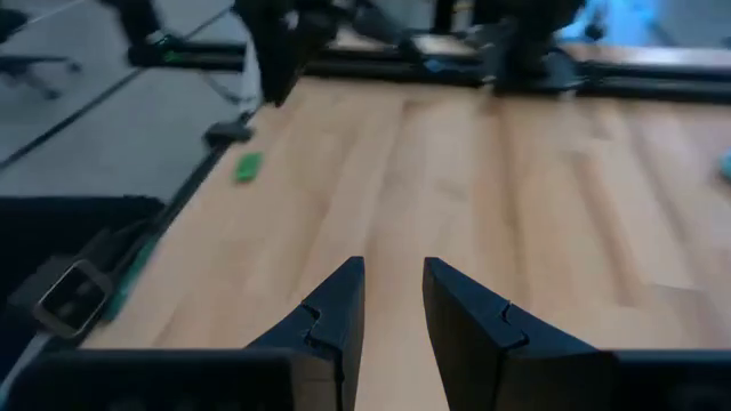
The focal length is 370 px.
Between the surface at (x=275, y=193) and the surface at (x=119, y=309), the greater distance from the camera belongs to the surface at (x=275, y=193).
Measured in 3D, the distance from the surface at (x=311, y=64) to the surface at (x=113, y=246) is 39.0cm.
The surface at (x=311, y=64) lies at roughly 57.7cm from the camera.
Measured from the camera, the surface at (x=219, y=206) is 38.0cm away.
